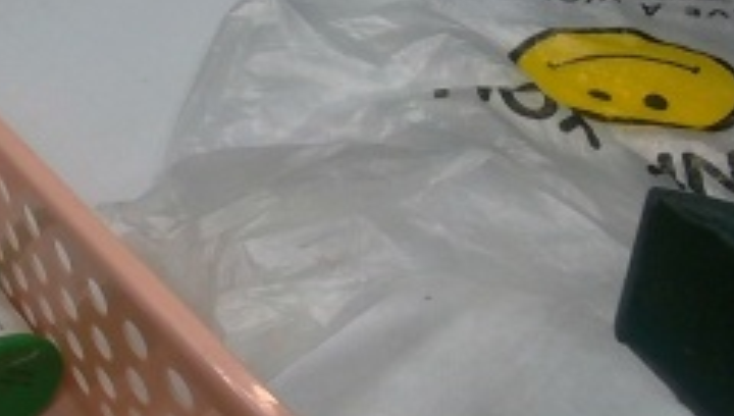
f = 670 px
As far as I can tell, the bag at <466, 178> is 0.298 m from the camera.
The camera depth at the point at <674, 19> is 0.439 m.
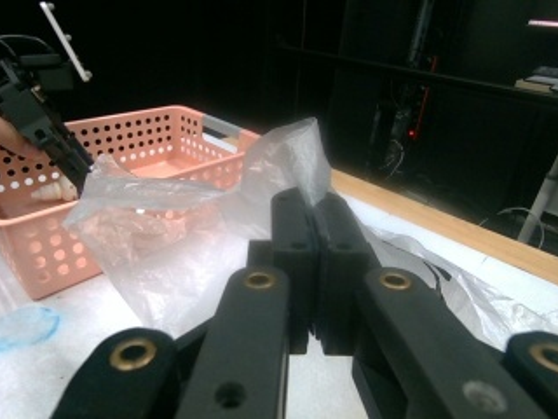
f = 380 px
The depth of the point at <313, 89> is 1.501 m.
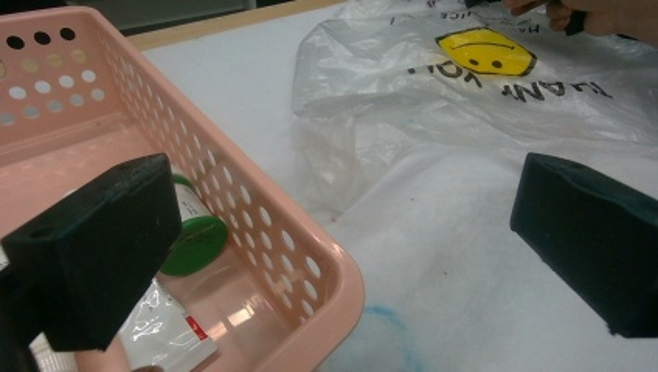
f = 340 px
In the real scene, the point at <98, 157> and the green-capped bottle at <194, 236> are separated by 0.135 m, point to point.
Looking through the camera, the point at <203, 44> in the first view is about 0.357 m away.
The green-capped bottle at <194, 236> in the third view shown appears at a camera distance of 0.173 m.
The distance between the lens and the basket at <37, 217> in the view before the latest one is 0.278 m.
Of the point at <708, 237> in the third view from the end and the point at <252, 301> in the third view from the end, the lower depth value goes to the point at <708, 237> in the third view from the end.
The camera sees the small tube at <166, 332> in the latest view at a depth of 0.158 m.
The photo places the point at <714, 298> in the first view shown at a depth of 0.074 m.
